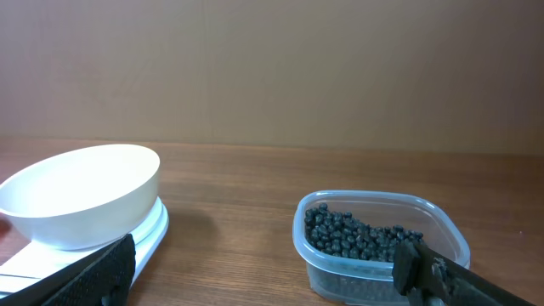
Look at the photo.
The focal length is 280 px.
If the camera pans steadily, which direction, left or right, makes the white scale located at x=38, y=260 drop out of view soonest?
right
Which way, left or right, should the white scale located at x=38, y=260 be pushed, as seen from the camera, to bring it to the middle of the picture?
right
